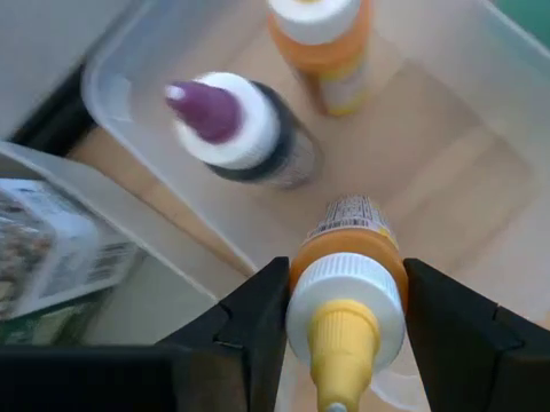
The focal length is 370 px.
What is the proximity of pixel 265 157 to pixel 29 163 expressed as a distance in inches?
4.51

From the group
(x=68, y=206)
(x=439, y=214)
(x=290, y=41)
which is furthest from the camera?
(x=439, y=214)

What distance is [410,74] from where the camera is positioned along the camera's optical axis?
0.187 meters

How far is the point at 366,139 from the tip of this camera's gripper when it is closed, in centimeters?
10.5

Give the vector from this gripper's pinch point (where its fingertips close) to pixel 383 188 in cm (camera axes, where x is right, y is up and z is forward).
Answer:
(3.6, 2.9, 8.3)

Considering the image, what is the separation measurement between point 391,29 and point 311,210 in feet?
0.341

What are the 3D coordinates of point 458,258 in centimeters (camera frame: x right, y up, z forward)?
(9.5, -2.7, 18.2)

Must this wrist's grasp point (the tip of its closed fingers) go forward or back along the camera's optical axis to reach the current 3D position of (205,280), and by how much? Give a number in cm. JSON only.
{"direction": "forward", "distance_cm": 5.4}

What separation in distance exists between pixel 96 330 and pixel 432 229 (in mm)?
201

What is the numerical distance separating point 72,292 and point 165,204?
66 mm

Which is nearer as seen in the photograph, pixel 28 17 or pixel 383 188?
pixel 383 188

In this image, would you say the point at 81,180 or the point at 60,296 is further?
the point at 81,180

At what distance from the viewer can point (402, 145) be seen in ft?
0.618

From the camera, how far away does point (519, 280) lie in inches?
6.88

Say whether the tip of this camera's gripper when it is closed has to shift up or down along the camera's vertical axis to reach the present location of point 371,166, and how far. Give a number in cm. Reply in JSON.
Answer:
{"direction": "up", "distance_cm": 4.1}

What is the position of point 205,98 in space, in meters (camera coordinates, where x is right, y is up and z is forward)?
(-0.017, 0.026, 0.092)

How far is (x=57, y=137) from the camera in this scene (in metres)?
0.217

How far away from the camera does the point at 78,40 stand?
0.232 m

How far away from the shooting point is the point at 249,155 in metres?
0.111

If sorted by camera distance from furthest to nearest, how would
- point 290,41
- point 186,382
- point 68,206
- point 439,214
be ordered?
1. point 439,214
2. point 68,206
3. point 290,41
4. point 186,382

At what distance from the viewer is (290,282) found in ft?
0.309

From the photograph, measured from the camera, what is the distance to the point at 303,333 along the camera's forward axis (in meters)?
0.083

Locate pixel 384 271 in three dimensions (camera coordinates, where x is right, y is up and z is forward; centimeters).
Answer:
(2.6, -1.5, 8.4)

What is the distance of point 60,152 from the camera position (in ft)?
0.735

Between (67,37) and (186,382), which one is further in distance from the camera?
(67,37)

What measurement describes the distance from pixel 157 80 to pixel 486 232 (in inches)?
7.21
